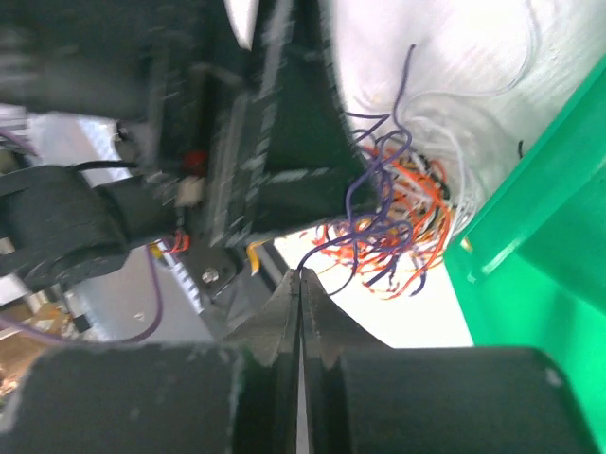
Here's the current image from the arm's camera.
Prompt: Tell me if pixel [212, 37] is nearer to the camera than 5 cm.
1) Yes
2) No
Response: 2)

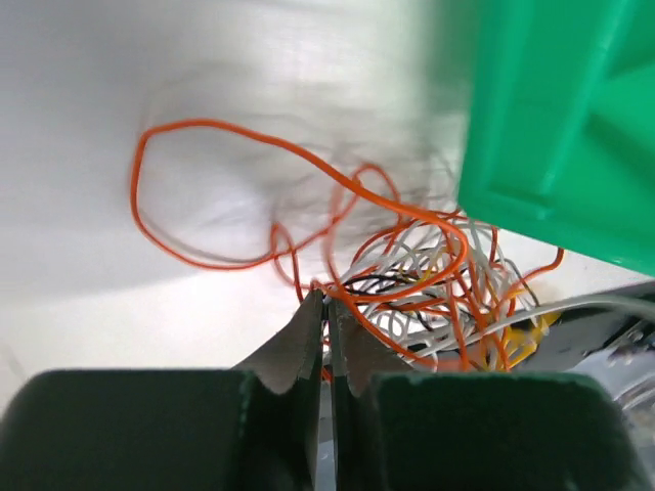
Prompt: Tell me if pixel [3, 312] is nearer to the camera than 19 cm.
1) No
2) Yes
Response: 2)

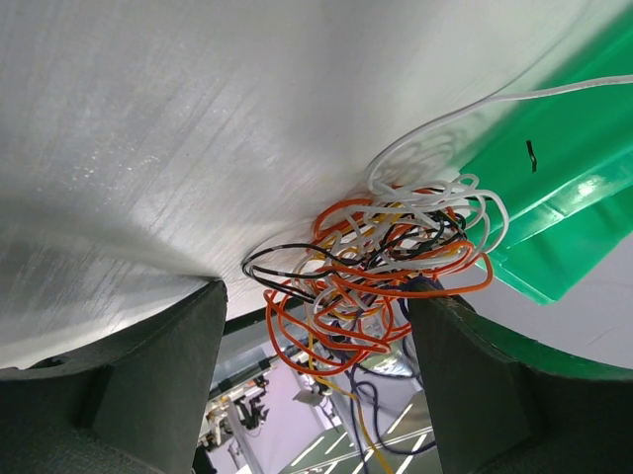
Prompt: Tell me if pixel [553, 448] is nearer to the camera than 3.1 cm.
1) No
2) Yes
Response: 1)

